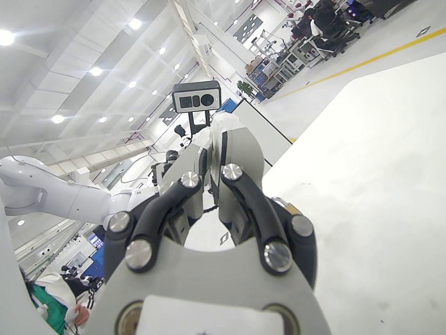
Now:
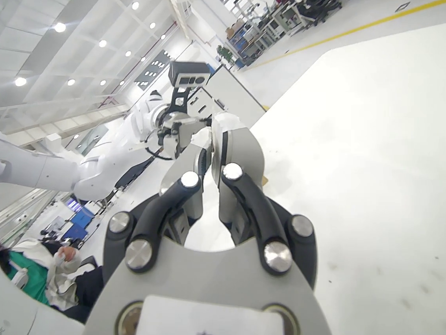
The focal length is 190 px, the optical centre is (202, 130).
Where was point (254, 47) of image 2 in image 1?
[274, 80]
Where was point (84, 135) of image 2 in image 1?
[111, 169]
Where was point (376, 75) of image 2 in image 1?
[407, 100]
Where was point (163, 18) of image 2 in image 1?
[187, 60]
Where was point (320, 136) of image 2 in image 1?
[356, 165]
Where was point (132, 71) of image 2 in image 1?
[157, 108]
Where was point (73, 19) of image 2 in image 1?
[108, 64]
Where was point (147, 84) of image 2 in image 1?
[171, 119]
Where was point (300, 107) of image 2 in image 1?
[330, 136]
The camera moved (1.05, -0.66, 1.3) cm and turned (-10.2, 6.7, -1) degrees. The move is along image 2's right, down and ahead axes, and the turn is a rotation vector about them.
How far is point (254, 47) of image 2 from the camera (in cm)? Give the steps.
In image 1: (274, 80)
Lens distortion: small
With the camera's turn undone = (274, 80) rotated by (10.2, -6.7, 1) degrees = (254, 45)
Disparity in y = 45 - 47 = -2 px, too small to triangulate
Depth by eye ≈ 524.1 cm
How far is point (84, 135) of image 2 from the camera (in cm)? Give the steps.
In image 1: (111, 169)
Lens distortion: small
With the camera's turn undone = (111, 169) rotated by (10.2, -6.7, 1) degrees = (84, 134)
Disparity in y = 134 - 135 = -1 px, too small to triangulate
Depth by eye ≈ 573.8 cm
